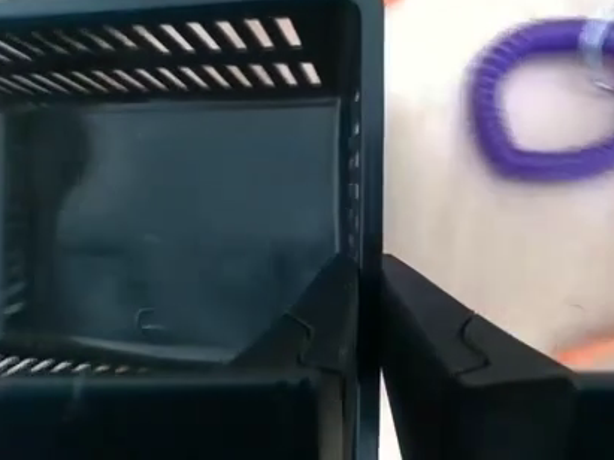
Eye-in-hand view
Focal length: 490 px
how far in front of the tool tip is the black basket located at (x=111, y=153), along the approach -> 0.055 m
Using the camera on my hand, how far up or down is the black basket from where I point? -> up: 0.015 m
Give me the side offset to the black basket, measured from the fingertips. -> left: 0.079 m
